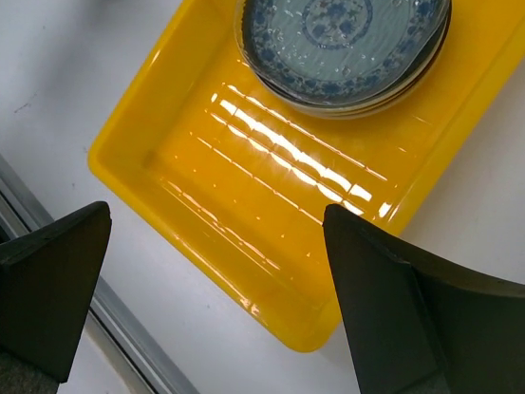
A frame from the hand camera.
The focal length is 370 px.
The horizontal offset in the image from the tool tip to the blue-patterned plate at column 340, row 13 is 9cm to the right.
